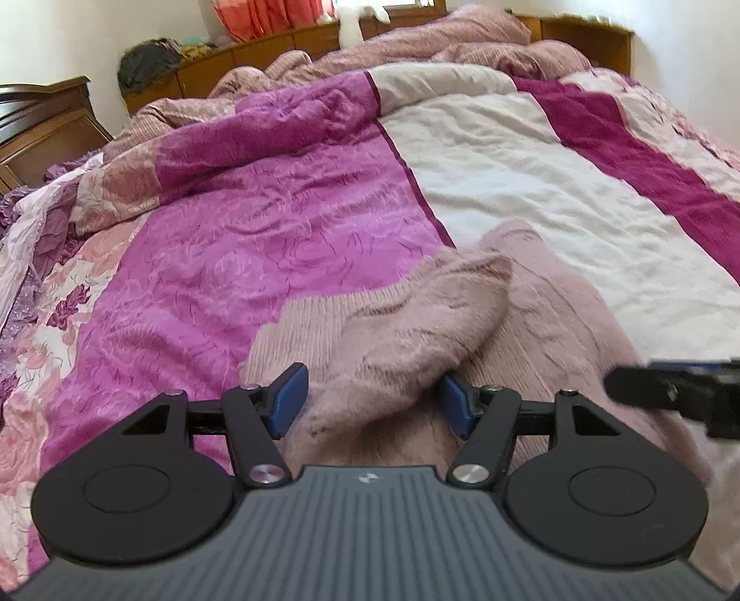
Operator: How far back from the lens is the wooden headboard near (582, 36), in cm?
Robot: 139.8 cm
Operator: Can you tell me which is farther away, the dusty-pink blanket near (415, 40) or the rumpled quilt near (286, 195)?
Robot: the dusty-pink blanket
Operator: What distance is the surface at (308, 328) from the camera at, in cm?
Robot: 21.0 cm
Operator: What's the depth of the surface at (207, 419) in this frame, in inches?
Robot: 3.5 in
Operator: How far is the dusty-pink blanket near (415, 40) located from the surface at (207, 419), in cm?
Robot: 102.0 cm
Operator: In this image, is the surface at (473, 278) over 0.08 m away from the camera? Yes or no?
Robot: yes
